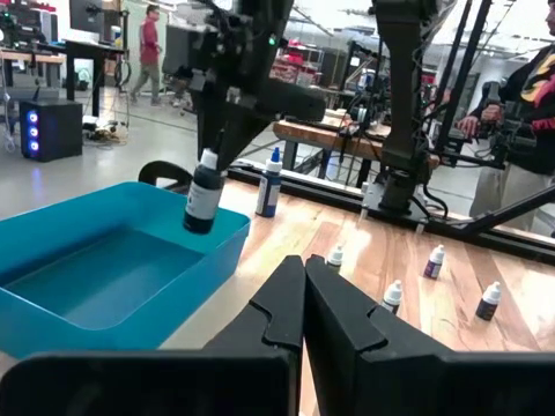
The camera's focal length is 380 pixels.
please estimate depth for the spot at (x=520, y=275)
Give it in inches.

About 23.6 inches.

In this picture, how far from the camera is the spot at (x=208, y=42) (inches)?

About 12.4 inches.

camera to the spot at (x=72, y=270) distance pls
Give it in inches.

About 15.8 inches.

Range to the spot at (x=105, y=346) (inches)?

About 10.1 inches.

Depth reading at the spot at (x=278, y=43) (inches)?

About 14.1 inches.

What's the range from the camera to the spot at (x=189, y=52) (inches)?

About 12.5 inches.

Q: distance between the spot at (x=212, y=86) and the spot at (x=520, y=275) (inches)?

About 22.2 inches.

